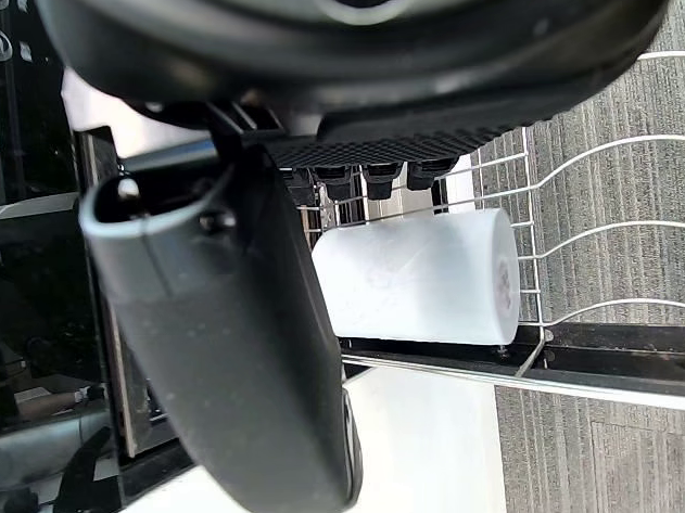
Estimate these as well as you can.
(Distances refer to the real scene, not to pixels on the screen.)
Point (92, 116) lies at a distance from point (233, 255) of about 28mm.
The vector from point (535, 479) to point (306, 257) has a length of 801mm.
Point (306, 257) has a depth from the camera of 63mm.
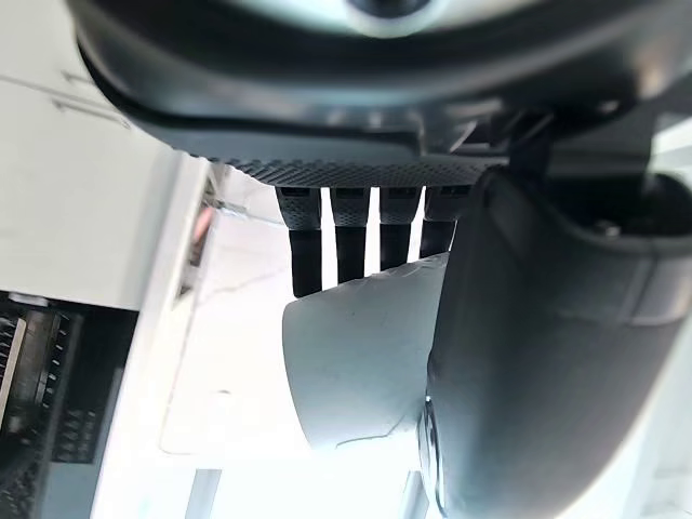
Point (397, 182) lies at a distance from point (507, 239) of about 44mm.
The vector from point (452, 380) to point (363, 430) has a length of 52mm.
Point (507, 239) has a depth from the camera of 48mm.
